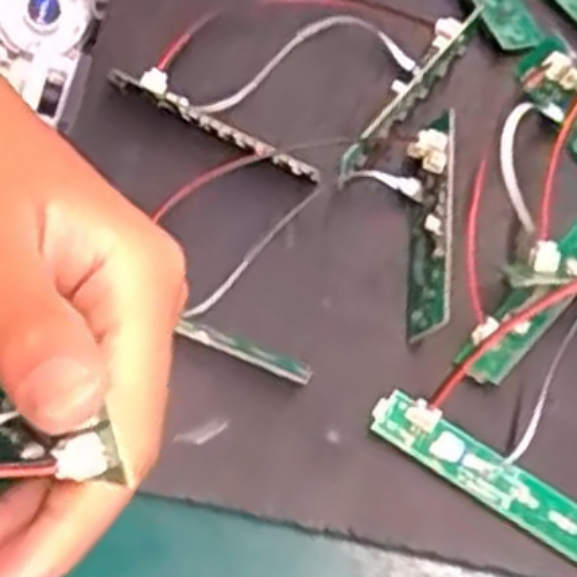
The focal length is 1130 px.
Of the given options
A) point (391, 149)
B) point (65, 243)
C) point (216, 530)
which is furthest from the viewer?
point (391, 149)

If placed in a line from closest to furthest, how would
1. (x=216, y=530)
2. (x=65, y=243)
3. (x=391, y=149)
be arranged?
(x=65, y=243) → (x=216, y=530) → (x=391, y=149)

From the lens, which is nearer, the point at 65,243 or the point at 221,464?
the point at 65,243

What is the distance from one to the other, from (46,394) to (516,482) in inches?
7.81

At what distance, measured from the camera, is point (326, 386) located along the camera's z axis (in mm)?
378

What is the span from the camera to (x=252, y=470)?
0.37 m

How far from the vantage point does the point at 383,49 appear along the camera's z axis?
42.4 centimetres

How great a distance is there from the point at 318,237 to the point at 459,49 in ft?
0.28

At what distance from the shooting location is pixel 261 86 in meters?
0.42

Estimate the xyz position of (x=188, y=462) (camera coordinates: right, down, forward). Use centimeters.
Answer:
(-3.2, 5.7, 36.4)

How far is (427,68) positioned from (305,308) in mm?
98

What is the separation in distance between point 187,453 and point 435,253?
106 mm

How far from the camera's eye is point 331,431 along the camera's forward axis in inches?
14.64

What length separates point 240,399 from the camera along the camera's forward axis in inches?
14.75

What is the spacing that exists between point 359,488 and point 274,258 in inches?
3.43

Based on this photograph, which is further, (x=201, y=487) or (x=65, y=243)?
(x=201, y=487)

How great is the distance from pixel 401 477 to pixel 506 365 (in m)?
0.05

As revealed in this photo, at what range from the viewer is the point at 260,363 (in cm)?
36.9

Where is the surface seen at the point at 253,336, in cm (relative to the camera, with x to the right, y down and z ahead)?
(-1.2, 1.6, 38.7)

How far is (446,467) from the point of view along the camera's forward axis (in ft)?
1.19

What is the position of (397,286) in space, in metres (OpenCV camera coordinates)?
(0.038, -0.001, 0.393)

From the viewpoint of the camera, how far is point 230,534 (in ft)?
1.18
